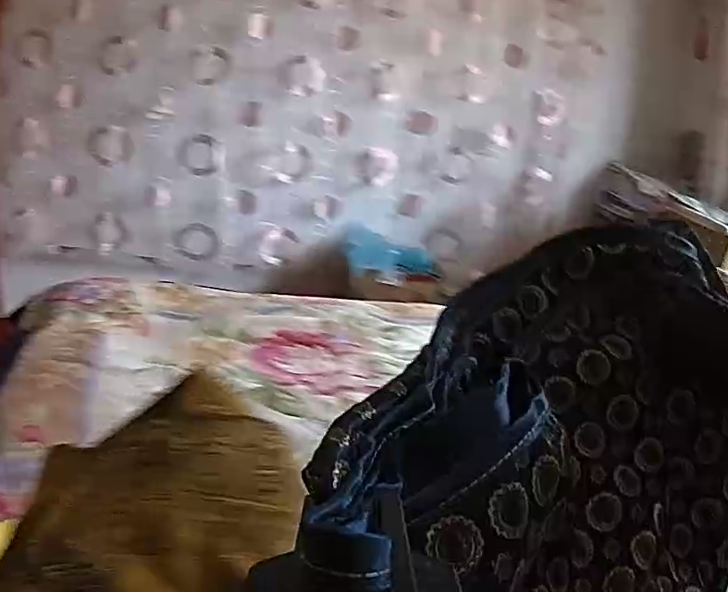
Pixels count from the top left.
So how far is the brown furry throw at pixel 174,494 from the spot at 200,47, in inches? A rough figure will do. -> 68 inches.
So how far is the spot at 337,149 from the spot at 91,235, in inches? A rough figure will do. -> 35 inches.
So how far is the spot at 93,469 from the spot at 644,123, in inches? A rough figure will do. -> 93 inches.
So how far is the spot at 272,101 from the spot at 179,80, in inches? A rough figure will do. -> 12 inches.
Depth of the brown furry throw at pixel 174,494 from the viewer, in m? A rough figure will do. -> 0.26 meters.
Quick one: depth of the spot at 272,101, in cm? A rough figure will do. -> 179 centimeters.
